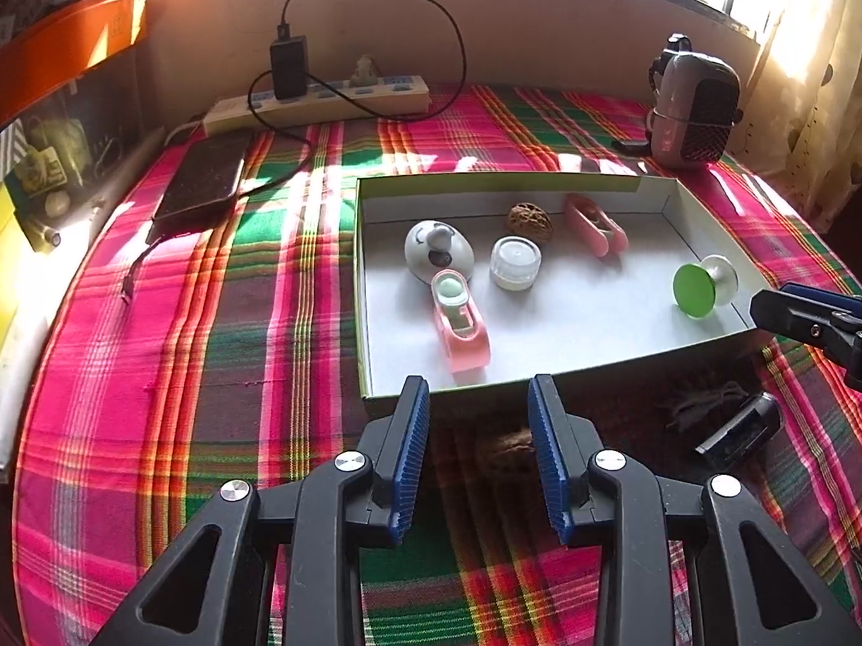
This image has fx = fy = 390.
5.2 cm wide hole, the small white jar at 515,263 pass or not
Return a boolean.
True
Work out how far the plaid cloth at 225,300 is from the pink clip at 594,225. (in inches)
Just about 9.3 in.
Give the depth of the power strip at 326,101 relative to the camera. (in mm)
351 mm or so.
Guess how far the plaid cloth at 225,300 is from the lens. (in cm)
18.9 cm.
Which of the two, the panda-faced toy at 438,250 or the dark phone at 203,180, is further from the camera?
The dark phone is further.
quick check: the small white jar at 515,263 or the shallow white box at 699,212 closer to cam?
The small white jar.
